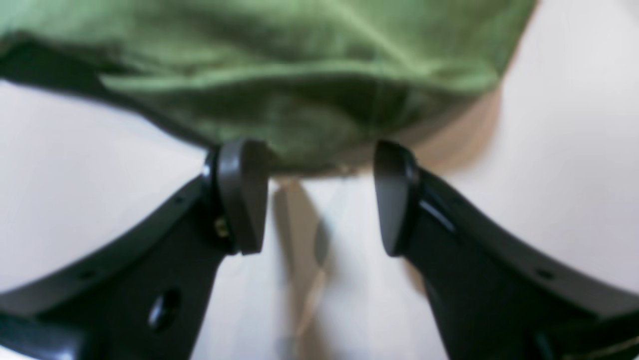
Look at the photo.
The distance from the camera to pixel (589, 182) is 11.9cm.
The estimated distance from pixel (536, 75) to pixel (589, 182) is 5.3cm.
Looking through the camera, pixel (106, 210) is about 12.1cm away.
From the viewpoint of this photo, pixel (74, 198) is 12.2cm away.
The distance between the lens and pixel (536, 75) is 12.3cm.
In the real scene, pixel (74, 198) and pixel (106, 210) are separated by 1.6cm, point to point.
